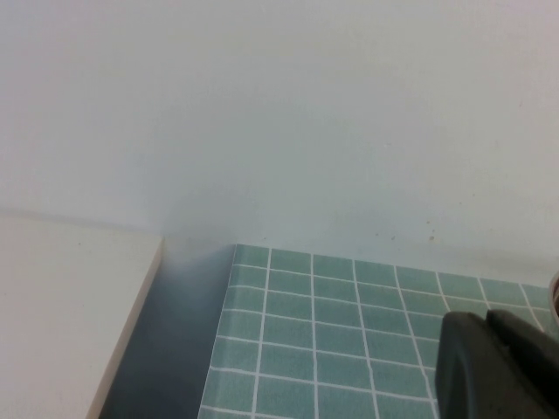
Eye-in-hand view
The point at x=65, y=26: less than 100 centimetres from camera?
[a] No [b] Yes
[b] Yes
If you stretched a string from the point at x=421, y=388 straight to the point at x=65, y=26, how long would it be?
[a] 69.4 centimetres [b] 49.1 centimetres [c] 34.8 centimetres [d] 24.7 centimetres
[b] 49.1 centimetres
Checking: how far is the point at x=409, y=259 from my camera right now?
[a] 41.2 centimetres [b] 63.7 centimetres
[b] 63.7 centimetres
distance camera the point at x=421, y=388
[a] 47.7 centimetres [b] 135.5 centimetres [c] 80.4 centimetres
[a] 47.7 centimetres
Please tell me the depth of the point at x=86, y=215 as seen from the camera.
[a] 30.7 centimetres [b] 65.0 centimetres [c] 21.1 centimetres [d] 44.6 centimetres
[b] 65.0 centimetres
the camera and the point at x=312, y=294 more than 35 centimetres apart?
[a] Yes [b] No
[a] Yes
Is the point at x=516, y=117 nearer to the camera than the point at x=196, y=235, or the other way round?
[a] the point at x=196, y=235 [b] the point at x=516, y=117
[b] the point at x=516, y=117
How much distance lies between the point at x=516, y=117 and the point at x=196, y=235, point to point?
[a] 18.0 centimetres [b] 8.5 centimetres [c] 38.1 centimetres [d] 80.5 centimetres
[c] 38.1 centimetres
